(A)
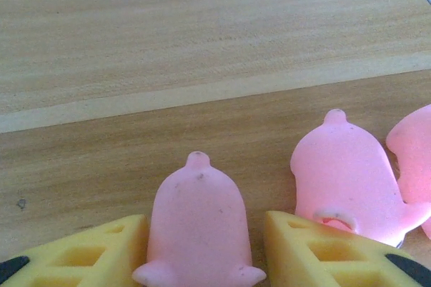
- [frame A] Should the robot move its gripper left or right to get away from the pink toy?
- left
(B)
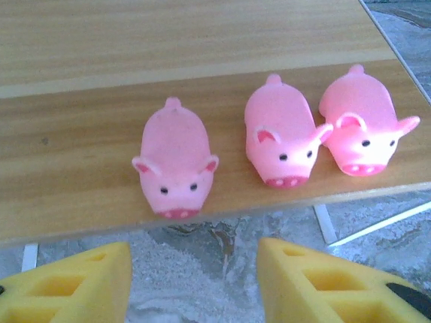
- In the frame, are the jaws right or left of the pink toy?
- left
